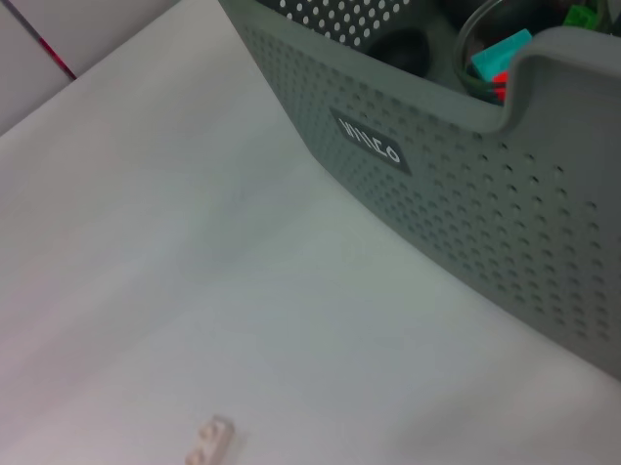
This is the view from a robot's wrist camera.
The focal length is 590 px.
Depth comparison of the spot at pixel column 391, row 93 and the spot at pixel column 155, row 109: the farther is the spot at pixel column 155, row 109.
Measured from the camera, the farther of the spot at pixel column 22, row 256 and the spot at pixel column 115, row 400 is the spot at pixel column 22, row 256.
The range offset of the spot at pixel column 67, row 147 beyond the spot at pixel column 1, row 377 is 17.6 cm.
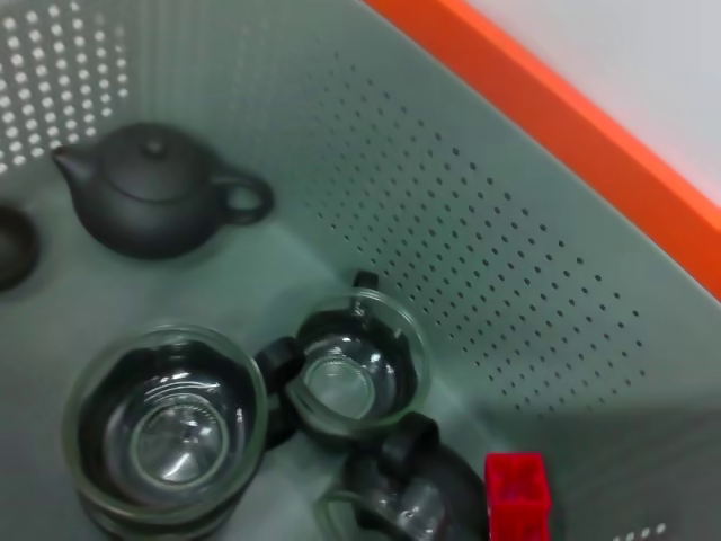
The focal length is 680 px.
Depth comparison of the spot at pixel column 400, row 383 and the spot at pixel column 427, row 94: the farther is the spot at pixel column 400, row 383.
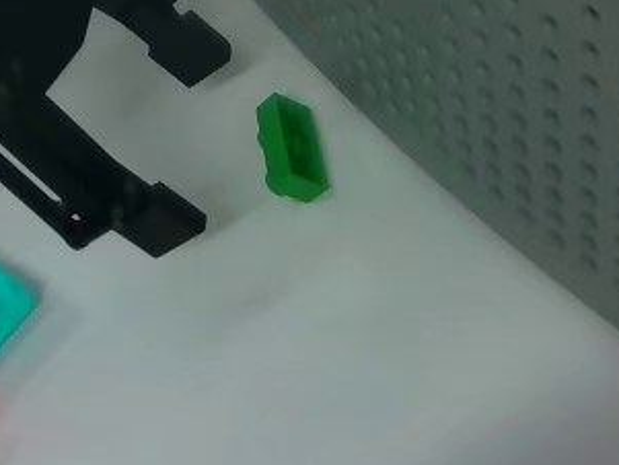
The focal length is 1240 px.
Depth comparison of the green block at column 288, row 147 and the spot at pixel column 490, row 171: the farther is the green block at column 288, row 147.
